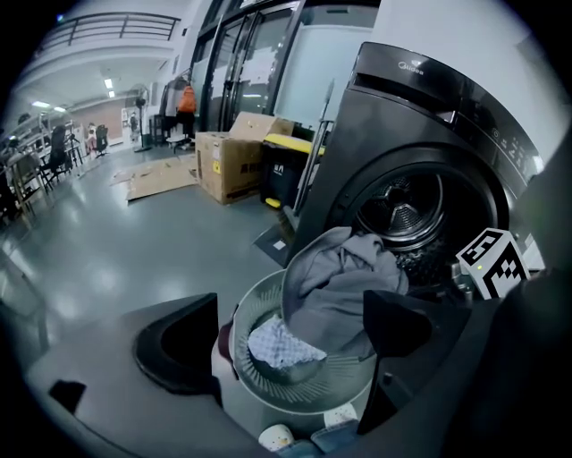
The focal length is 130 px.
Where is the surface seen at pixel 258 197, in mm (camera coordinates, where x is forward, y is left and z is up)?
(1190, 284, 282)

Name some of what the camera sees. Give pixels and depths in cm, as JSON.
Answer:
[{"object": "checked cloth", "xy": [281, 343], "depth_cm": 35.9}]

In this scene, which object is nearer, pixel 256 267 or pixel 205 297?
pixel 205 297

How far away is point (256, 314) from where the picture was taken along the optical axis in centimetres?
40.9

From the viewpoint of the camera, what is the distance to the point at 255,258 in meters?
0.69

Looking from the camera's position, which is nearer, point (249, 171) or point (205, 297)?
point (205, 297)

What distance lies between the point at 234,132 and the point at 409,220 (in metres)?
1.49

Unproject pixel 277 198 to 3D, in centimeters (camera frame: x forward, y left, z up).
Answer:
(106.1, 10.1, 24.1)

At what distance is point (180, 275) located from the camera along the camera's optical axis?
0.50 meters

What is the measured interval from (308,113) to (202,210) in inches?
54.02

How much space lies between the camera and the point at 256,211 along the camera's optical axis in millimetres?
1010

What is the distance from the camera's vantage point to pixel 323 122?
457 mm

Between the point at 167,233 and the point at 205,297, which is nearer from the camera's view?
the point at 205,297

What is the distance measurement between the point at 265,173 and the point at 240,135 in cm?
46.4

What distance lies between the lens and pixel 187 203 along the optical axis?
2.853 feet

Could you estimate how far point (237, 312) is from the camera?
9.23 inches

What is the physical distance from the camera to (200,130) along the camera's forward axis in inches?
75.31

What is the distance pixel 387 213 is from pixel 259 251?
723mm
